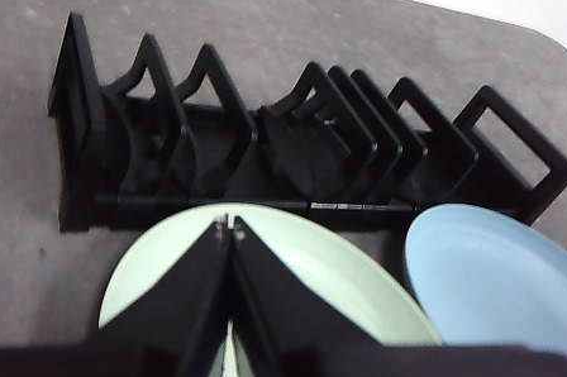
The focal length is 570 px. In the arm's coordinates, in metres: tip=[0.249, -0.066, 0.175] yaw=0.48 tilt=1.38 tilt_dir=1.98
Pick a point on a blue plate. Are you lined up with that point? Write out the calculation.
Blue plate: at (492, 282)
Going straight down, the gripper lands: below the image
Gap right in the image: about 0.270 m
Gap up in the image: about 0.204 m
Image right, in the arm's axes = (cos(yaw), sin(yaw)) = (cos(0.48), sin(0.48)) = (0.887, 0.462)
Image up, in the arm's axes = (-sin(yaw), cos(yaw)) = (-0.462, 0.887)
Move = gap right * image right + gap up * image up = 0.270 * (0.887, 0.462) + 0.204 * (-0.462, 0.887) = (0.145, 0.306) m
Target = tip + move = (0.249, -0.066) + (0.145, 0.306) = (0.394, 0.240) m
Distance to move = sqrt(0.145^2 + 0.306^2) = 0.339 m
Lined up (within 0.02 m)? 0.339 >= 0.02, so no
